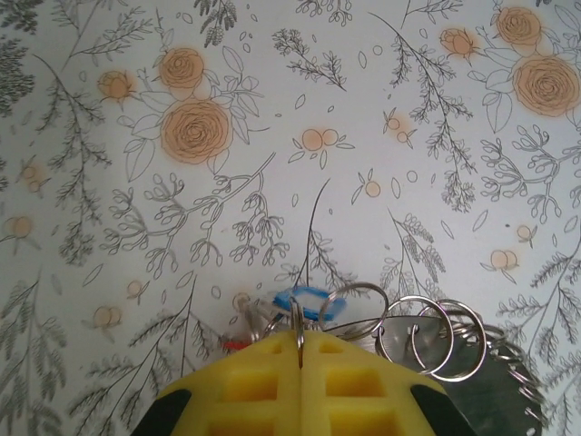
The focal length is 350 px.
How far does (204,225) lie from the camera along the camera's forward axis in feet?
0.61

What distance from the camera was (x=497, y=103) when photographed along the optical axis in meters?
0.20

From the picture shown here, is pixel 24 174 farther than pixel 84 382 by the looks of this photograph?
Yes

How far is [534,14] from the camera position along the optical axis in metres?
0.21

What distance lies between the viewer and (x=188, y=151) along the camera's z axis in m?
0.19

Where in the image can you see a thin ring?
(298, 320)

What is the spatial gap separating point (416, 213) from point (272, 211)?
75 millimetres

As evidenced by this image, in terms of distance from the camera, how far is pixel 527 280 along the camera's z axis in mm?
178

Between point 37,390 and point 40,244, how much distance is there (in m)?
0.07

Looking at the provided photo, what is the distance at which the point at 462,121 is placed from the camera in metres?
0.20

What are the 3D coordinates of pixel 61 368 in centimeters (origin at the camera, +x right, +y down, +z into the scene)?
(-11.3, 7.3, 17.0)

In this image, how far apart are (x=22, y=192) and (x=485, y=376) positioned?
0.838ft

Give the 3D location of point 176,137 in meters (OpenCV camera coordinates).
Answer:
(-0.065, -0.045, 0.196)

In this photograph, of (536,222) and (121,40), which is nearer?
(536,222)

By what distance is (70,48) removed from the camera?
0.21 m

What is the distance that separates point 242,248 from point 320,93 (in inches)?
3.86

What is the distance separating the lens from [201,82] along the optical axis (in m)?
0.20
